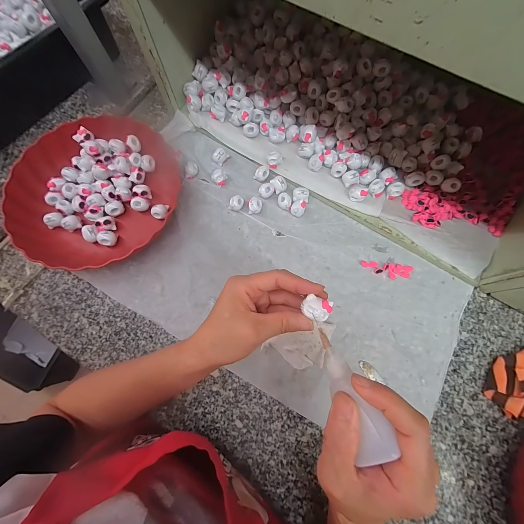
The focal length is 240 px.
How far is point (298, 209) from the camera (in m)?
0.377
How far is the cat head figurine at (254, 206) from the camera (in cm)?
38.7
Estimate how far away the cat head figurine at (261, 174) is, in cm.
40.0
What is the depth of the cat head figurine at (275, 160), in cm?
39.4
